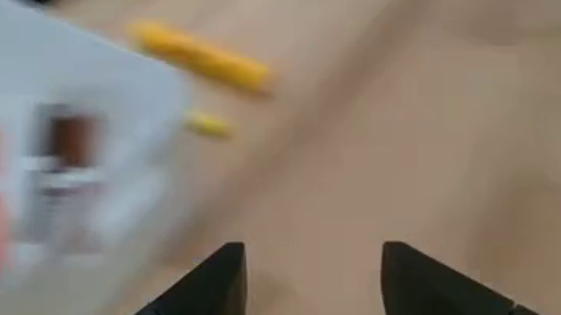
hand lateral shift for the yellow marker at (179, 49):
left by 8 cm
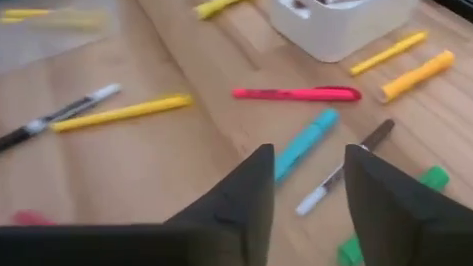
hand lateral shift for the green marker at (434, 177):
right by 12 cm
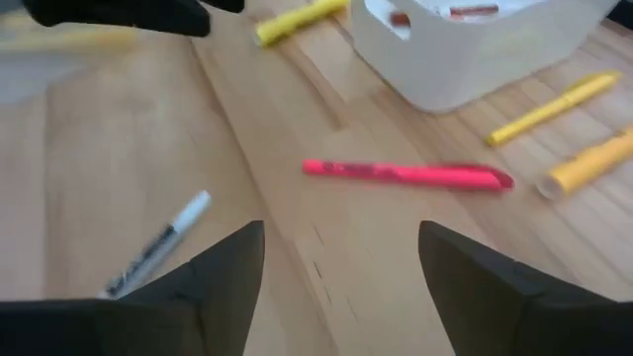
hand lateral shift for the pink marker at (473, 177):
right by 9 cm
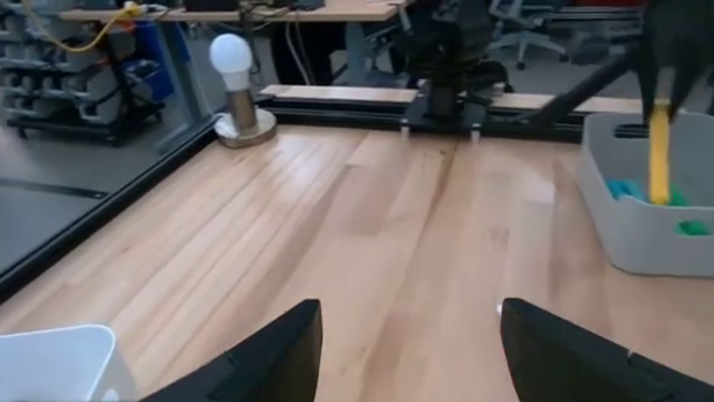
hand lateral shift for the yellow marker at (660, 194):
right by 25 cm
